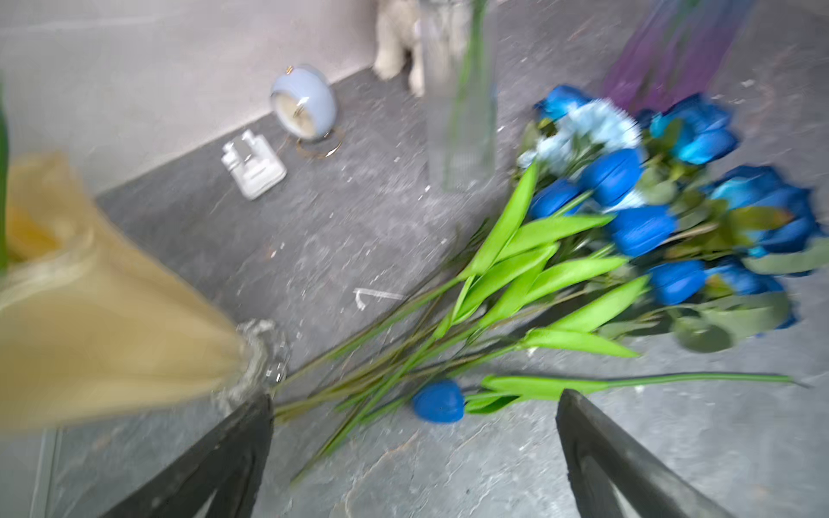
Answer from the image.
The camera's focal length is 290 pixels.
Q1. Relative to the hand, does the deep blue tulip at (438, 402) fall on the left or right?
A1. right

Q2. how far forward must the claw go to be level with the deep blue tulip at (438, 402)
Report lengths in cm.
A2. 10.2 cm

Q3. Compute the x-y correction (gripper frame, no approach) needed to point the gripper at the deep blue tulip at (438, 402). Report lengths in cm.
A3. right: 2.2 cm / down: 13.3 cm

